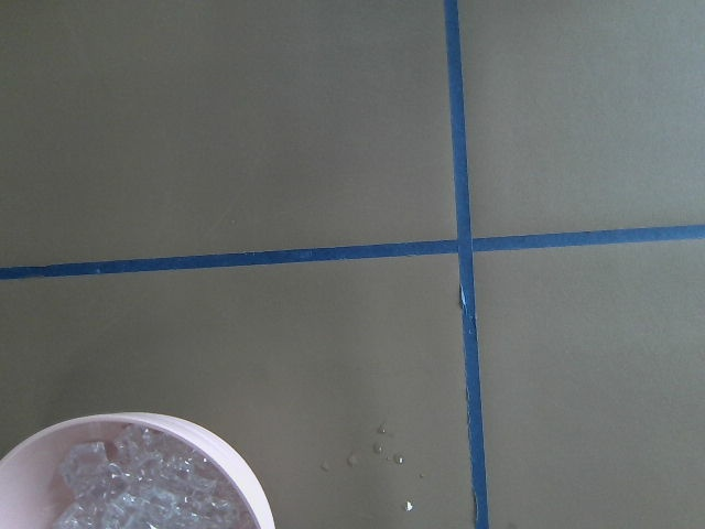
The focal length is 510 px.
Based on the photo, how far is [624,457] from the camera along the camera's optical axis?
36.9 centimetres

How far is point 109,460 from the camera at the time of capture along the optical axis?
359 mm

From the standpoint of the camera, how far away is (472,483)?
37.7 centimetres

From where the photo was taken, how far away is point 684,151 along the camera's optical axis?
0.372 metres

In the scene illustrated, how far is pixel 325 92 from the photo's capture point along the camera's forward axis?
0.396m

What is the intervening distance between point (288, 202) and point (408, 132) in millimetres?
107

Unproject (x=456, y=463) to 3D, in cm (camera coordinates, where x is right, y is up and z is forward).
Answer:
(7.6, -14.9, 37.9)

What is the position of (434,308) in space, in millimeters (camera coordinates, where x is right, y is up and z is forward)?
(61, -34, 384)

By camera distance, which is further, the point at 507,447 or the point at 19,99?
the point at 19,99

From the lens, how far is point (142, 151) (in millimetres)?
408

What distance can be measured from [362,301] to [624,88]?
25.1cm

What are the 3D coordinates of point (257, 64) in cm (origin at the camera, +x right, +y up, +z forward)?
(-7.6, 15.7, 40.2)

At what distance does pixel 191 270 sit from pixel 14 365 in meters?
0.166

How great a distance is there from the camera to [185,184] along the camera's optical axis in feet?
1.326

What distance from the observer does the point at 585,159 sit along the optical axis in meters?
0.378

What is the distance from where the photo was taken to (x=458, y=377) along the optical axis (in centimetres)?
38.1

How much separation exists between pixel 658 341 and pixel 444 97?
239 millimetres

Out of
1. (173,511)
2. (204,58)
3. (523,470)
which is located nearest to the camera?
(173,511)

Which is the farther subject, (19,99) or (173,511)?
(19,99)

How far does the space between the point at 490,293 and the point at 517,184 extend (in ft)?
0.276

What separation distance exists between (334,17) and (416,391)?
29.6cm

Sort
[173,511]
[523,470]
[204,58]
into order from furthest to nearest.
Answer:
[204,58] > [523,470] > [173,511]
